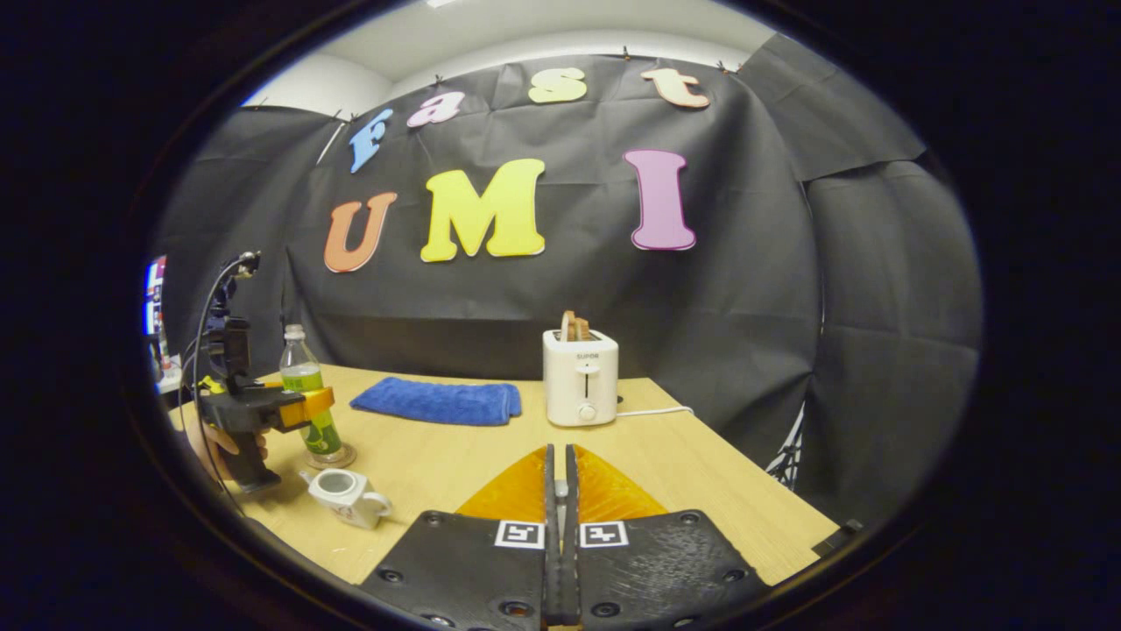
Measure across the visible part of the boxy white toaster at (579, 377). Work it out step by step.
Actual size ~ 12.8 cm
Edge pixels: (544, 377), (616, 377)
Size in pixels = 616 - 544 = 72 px
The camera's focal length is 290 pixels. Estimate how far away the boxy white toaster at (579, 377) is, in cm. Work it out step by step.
Depth = focal length * actual size / size in pixels = 290 * 12.8 / 72 = 51.6 cm
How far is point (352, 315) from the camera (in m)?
0.795
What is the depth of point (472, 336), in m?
0.763
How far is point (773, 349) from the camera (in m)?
0.601
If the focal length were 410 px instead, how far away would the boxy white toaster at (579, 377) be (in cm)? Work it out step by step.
Depth = focal length * actual size / size in pixels = 410 * 12.8 / 72 = 72.9 cm
